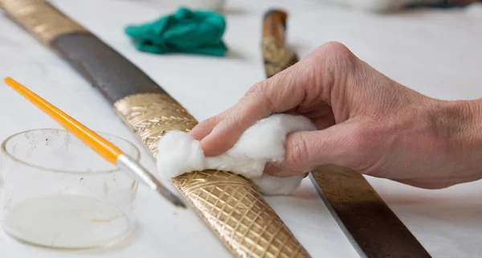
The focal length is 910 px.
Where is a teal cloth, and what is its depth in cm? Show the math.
Position in the image: (181, 34)
Edge pixels: (125, 33), (224, 30)
Apparent span = √((224 − 125)² + (33 − 30)²) = 99 px
True span ≈ 9.4 cm
Depth = focal length × true span ÷ apparent span = 910 × 9.4 ÷ 99 = 86.4 cm
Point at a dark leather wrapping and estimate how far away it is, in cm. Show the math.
Position in the image: (104, 66)
Edge pixels: (56, 38), (165, 92)
Apparent span = √((165 − 56)² + (92 − 38)²) = 122 px
True span ≈ 9.5 cm
Depth = focal length × true span ÷ apparent span = 910 × 9.5 ÷ 122 = 70.9 cm
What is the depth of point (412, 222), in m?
0.556
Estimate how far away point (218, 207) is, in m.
0.509
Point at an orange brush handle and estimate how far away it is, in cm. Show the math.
Position in the image: (69, 124)
Edge pixels: (5, 78), (116, 157)
Apparent span = √((116 − 5)² + (157 − 78)²) = 136 px
True span ≈ 7.4 cm
Depth = focal length × true span ÷ apparent span = 910 × 7.4 ÷ 136 = 49.5 cm
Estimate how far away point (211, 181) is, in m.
0.528
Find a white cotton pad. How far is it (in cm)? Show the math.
Position in the image: (239, 154)
Edge pixels: (157, 159), (315, 127)
Apparent span = √((315 − 157)² + (159 − 127)²) = 161 px
True span ≈ 9.4 cm
Depth = focal length × true span ÷ apparent span = 910 × 9.4 ÷ 161 = 53.1 cm
